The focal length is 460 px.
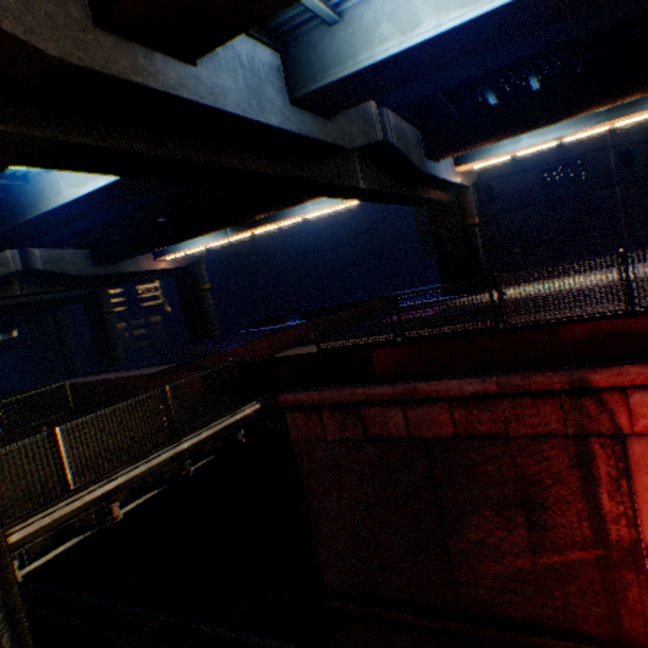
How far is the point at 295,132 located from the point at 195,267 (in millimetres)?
34307

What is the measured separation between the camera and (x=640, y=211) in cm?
3556

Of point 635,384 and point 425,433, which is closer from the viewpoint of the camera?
point 635,384

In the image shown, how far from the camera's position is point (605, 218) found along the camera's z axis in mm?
35478

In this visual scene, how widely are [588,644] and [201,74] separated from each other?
14626 mm

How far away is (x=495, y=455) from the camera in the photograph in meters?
10.5

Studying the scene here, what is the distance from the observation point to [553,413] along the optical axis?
31.5 ft

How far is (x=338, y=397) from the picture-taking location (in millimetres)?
12119

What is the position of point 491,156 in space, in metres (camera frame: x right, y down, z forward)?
(9.36, -9.37, 24.75)

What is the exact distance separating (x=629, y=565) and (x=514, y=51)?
16005mm

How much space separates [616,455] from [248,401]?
906cm

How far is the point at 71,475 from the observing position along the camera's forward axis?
9010 millimetres

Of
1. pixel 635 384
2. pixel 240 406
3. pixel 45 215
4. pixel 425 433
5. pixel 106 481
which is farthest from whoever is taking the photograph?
pixel 45 215

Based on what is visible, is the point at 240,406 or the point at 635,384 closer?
the point at 635,384

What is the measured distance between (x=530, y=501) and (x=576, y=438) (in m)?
1.88

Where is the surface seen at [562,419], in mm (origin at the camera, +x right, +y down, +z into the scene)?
(5037, 1988, 9526)

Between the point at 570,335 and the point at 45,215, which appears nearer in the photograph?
the point at 570,335

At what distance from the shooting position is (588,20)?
47.1 feet

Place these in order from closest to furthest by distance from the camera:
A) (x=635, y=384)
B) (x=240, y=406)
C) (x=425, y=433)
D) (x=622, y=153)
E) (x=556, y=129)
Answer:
(x=635, y=384) → (x=425, y=433) → (x=240, y=406) → (x=556, y=129) → (x=622, y=153)

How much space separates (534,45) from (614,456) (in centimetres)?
1396

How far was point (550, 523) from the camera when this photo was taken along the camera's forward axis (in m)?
10.1

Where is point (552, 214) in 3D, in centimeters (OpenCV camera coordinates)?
(1943, -938, 3764)

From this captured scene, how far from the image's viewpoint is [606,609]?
9.86m
